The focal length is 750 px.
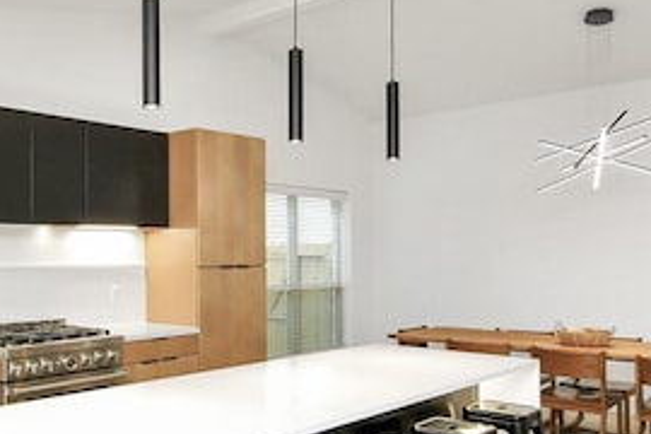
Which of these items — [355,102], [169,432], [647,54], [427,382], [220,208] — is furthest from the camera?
[355,102]

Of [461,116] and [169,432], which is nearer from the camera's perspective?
[169,432]

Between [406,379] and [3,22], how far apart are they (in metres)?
3.46

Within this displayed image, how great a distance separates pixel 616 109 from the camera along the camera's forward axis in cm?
726

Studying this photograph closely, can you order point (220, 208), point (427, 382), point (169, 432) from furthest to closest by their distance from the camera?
point (220, 208)
point (427, 382)
point (169, 432)

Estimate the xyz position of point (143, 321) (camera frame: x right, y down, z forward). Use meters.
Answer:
(-1.41, 0.82, 5.63)

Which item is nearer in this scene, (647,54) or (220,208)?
(220,208)

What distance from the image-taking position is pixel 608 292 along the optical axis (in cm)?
727

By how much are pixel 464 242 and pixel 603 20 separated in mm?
2566

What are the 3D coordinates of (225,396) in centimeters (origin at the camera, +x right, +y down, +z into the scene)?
(-39, 70, 286)

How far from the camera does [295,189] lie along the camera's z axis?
23.9 ft

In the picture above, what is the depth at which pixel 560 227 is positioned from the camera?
750 centimetres

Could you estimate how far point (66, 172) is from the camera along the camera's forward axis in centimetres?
471

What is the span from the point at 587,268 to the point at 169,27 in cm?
426

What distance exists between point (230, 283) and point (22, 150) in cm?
198

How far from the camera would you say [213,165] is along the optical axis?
558 cm

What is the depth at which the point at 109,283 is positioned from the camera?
5.41m

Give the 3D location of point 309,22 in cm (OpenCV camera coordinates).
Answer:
(-18, -162, 649)

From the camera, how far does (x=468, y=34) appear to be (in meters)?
6.56

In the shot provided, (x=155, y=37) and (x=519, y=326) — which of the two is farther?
(x=519, y=326)

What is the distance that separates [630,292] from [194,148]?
4056 mm

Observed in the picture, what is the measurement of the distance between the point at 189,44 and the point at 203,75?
29cm

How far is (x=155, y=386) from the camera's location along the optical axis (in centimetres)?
303
